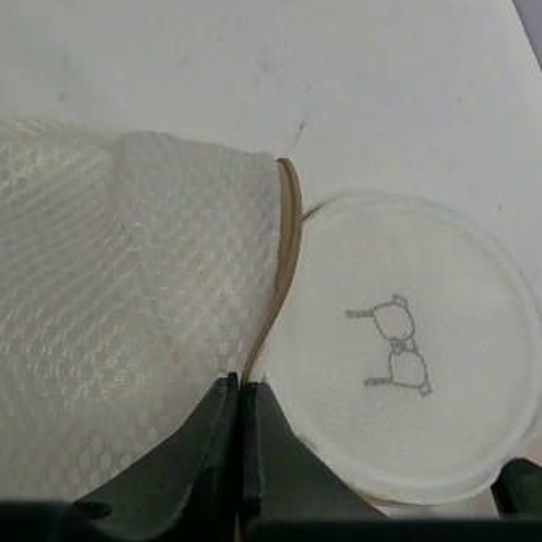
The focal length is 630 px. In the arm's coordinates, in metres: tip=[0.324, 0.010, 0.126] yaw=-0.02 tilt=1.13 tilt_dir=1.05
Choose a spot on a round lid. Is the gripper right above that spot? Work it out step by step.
Round lid: at (402, 362)
Spot straight below the gripper: (69, 373)
Gap right in the image: about 0.186 m
Gap up in the image: about 0.001 m
Image right, in the arm's axes = (cos(yaw), sin(yaw)) = (cos(-0.02), sin(-0.02)) = (1.000, -0.020)
Image up, in the arm's axes = (-sin(yaw), cos(yaw)) = (0.020, 1.000)
Move = gap right * image right + gap up * image up = 0.186 * (1.000, -0.020) + 0.001 * (0.020, 1.000) = (0.186, -0.003) m
Goal = tip + move = (0.324, 0.010) + (0.186, -0.003) = (0.510, 0.007) m
Distance to move = sqrt(0.186^2 + (-0.003)^2) = 0.186 m
Lined up (within 0.02 m)? 0.186 >= 0.02, so no
